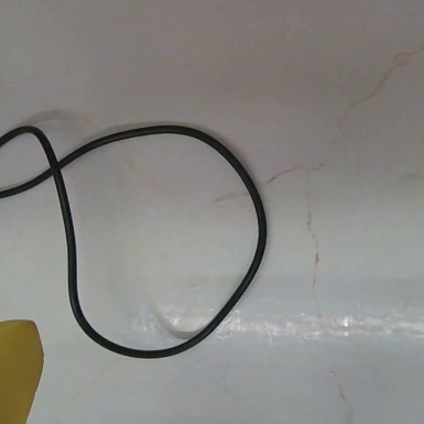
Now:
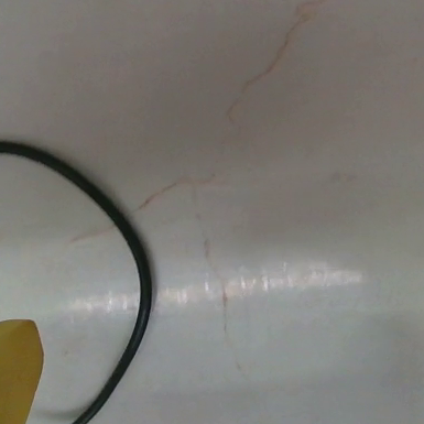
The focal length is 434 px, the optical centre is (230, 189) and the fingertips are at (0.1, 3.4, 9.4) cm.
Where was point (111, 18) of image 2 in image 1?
[270, 54]
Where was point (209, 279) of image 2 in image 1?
[308, 242]
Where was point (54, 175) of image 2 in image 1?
[214, 153]
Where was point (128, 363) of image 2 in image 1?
[237, 299]
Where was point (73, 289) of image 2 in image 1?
[209, 236]
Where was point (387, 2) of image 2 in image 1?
out of view
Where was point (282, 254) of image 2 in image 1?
[364, 231]
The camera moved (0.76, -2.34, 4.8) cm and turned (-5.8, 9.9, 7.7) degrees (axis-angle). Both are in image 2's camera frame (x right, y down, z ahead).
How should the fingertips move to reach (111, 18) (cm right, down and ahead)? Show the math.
Match in image 1: (270, 54)
Lens distortion: small
Corrected for the turn = (270, 54) rotated by (5.8, -9.9, -7.7) degrees = (173, 4)
Parallax in x = 173 − 111 = 62 px
Pixels from centre = 173 − 230 = -57 px
Depth = (focal length × move right − pixels from centre × move ahead) / parallax = (434 × 0.76 − (-57) × 4.8) / 62 = (329.84 − (-273.6)) / 62 = 603.44 / 62 = 9.7 cm
Right of the camera = (x − centre x) × depth / focal length = (111 − 230) × 9.7 / 434 = -2.7 cm
Down from the camera = (y − centre y) × depth / focal length = (18 − 189) × 9.7 / 434 = -3.8 cm
From the fingertips = (right, down, depth) − fingertips = (-2.7, -3.8, 9.7) − (0.1, 3.4, 9.4) = (-2.8, -7.2, 0.3) cm
Between the fingers? no
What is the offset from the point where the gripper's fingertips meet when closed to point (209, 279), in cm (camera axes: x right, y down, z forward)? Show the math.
Match in image 1: (308, 242)
Lens distortion: small
Corrected for the turn = (308, 242) rotated by (5.8, -9.9, -7.7) degrees = (235, 192)
Parallax in y = 192 − 279 = -87 px
Pixels from centre = 192 − 189 = 3 px
Depth = (focal length × move down − pixels from centre × move ahead) / parallax = (434 × (-2.34) − 3 × 4.8) / (-87) = (-1015.56 − 14.4) / (-87) = -1029.96 / (-87) = 11.8 cm
Right of the camera = (x − centre x) × depth / focal length = (209 − 230) × 11.8 / 434 = -0.6 cm
Down from the camera = (y − centre y) × depth / focal length = (279 − 189) × 11.8 / 434 = 2.4 cm
From the fingertips = (right, down, depth) − fingertips = (-0.6, 2.4, 11.8) − (0.1, 3.4, 9.4) = (-0.7, -1.0, 2.4) cm
Between the fingers? no
